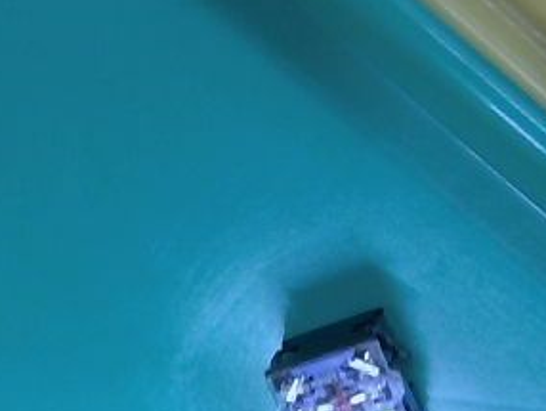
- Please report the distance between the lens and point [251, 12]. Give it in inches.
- I'd say 9.6 in.
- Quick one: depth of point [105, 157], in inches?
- Roughly 10.1 in.
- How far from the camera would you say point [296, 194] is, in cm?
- About 25.2 cm.
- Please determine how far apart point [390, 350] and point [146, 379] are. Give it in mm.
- Estimated: 80 mm.
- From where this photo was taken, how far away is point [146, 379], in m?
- Depth: 0.271 m.
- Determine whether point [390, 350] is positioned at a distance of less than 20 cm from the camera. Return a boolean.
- False
